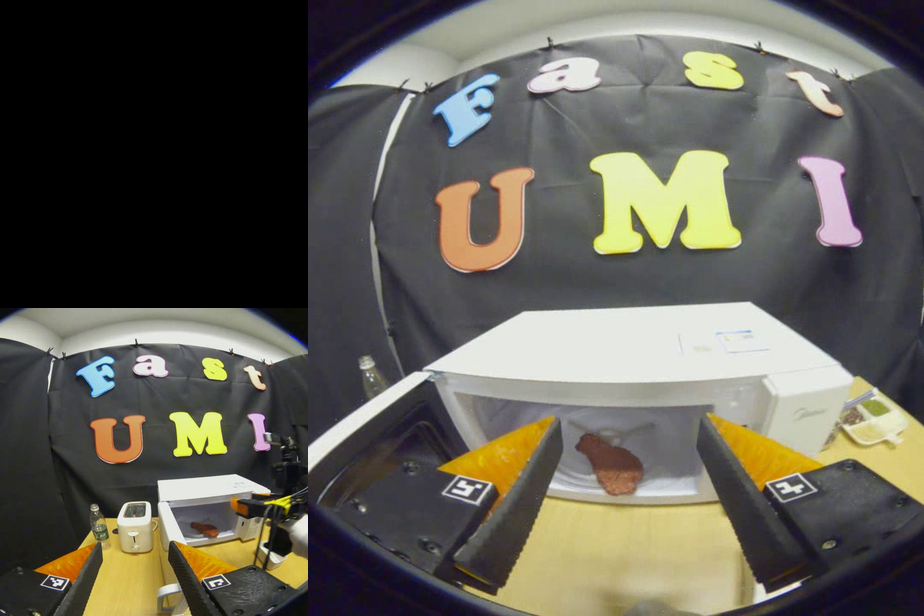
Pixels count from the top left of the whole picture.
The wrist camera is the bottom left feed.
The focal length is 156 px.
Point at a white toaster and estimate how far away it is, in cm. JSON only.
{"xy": [134, 527], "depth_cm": 47.2}
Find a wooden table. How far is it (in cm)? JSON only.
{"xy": [131, 591], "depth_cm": 32.1}
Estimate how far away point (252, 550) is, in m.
0.394
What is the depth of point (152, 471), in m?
0.848
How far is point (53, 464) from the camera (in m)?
0.771
